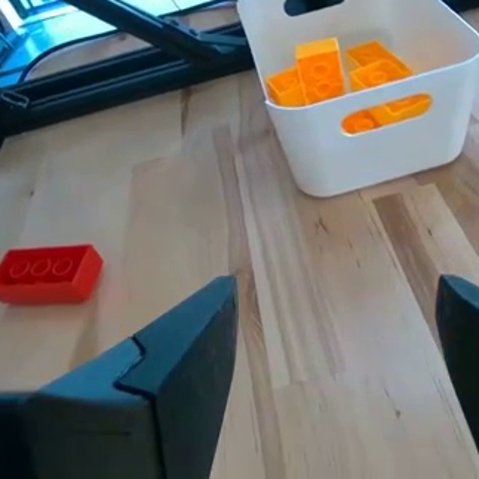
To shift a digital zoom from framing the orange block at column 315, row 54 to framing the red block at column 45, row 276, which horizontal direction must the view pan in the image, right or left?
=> Left.
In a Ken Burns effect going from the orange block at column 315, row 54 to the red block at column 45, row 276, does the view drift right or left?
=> Left.
